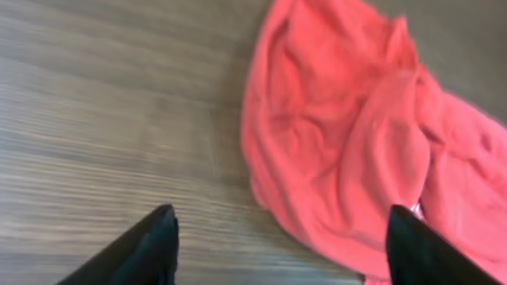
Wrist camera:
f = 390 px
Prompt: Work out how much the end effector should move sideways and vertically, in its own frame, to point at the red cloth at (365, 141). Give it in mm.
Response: Right 54 millimetres, down 75 millimetres.

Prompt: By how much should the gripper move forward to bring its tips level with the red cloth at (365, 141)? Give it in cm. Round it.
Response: 15 centimetres.

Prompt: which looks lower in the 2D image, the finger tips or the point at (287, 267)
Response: The point at (287, 267).

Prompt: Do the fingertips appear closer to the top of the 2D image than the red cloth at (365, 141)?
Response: No.

